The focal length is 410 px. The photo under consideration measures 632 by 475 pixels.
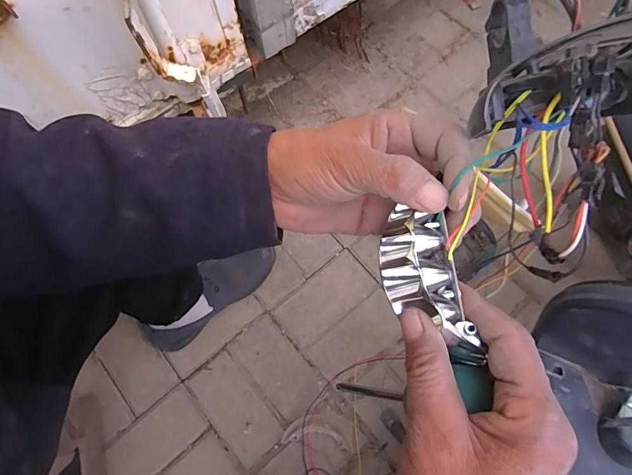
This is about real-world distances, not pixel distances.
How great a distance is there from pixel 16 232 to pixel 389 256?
235 millimetres

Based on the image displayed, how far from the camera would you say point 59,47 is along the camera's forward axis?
472 millimetres

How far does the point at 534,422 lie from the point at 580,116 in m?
0.179

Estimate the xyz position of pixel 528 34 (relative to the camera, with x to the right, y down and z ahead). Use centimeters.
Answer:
(10.6, -10.0, 20.5)

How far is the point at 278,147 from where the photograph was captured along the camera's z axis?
0.794 ft

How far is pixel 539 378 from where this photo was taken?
0.177 metres

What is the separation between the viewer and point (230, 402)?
0.762 m

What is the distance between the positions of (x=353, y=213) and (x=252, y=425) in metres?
0.603

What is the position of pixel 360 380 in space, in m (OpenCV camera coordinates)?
(0.081, 0.258, 0.747)

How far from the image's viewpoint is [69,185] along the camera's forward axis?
26.1 centimetres

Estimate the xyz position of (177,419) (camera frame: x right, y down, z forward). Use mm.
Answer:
(-254, 334, 760)

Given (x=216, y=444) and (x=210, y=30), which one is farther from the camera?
(x=216, y=444)

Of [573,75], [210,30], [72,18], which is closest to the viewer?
[573,75]

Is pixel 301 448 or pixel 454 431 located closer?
pixel 454 431

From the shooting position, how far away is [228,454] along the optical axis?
733mm

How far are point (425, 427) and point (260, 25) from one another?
1.991 ft

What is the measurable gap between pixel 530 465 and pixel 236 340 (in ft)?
2.257

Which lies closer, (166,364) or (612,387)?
(612,387)

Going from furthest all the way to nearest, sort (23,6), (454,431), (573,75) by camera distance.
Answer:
(23,6)
(573,75)
(454,431)

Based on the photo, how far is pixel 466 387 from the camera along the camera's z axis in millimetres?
205

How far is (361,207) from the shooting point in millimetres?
272

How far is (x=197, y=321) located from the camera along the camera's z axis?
0.738 meters

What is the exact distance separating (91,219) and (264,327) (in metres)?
0.572
